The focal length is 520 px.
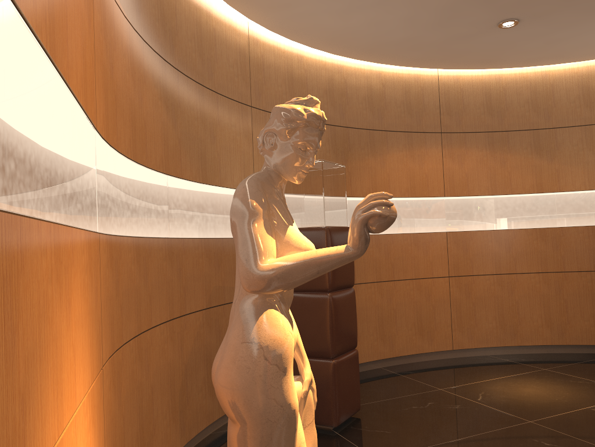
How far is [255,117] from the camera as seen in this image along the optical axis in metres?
4.56

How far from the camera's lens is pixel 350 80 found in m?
5.55

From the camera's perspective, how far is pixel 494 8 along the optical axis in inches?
173

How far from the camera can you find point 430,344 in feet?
19.0

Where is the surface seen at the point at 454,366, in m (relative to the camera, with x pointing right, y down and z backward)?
(1.68, 1.53, -5.51)

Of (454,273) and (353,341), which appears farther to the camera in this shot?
(454,273)

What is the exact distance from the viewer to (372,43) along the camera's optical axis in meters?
5.05

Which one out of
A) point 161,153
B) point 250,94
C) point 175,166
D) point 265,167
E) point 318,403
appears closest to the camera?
point 265,167

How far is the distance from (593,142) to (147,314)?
536 centimetres

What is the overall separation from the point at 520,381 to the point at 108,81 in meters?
4.44

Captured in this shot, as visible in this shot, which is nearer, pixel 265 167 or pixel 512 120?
pixel 265 167

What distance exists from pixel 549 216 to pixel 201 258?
426 centimetres

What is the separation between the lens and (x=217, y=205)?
4.00 m

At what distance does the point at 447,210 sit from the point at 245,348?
496cm

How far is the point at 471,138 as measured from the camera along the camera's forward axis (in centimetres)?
603

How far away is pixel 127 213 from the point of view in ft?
8.56

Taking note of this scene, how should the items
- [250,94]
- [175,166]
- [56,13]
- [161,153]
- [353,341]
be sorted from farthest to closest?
[250,94] > [353,341] > [175,166] > [161,153] > [56,13]

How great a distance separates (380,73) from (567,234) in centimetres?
283

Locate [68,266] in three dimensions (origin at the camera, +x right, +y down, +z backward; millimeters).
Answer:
(-620, 117, -1397)

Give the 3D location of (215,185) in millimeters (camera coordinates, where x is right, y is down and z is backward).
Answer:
(-635, -294, -3978)

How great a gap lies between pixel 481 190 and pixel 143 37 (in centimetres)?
433

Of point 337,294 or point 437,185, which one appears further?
point 437,185

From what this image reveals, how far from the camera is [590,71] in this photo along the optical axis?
19.4 ft
